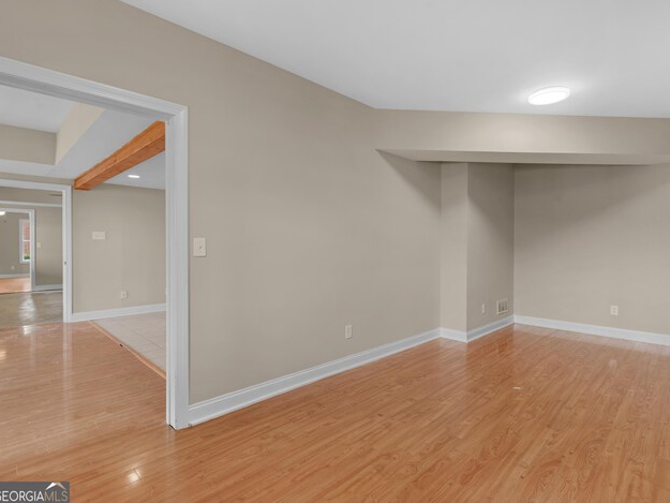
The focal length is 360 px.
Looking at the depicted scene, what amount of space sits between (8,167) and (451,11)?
5.92m

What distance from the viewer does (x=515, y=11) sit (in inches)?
78.9

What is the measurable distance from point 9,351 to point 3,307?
3773 mm

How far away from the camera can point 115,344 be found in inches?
171

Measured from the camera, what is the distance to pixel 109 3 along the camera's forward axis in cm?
199

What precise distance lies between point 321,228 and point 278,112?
1.00 metres

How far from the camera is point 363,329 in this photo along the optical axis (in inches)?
140

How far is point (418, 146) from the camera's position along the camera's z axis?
363 cm

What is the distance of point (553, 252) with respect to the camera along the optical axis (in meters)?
4.96

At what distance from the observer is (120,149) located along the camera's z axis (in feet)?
13.2

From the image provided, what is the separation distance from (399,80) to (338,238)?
1415 millimetres

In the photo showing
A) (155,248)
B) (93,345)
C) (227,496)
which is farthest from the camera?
(155,248)

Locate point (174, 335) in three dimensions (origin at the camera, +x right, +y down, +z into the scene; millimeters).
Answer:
(-1022, 531, 2303)

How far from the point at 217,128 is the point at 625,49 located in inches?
109

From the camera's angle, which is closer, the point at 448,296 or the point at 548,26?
the point at 548,26

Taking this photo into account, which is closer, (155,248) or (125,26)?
(125,26)

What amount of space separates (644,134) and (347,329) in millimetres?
3582

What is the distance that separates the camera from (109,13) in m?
1.99

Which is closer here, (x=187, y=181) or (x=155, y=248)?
(x=187, y=181)

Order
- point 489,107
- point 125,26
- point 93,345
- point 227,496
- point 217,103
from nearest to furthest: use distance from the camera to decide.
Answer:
1. point 227,496
2. point 125,26
3. point 217,103
4. point 489,107
5. point 93,345

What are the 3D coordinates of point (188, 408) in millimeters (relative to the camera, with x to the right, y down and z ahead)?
(-953, 1015, 2352)

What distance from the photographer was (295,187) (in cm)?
294

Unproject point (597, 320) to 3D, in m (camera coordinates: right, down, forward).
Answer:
(3.38, 0.88, 4.66)
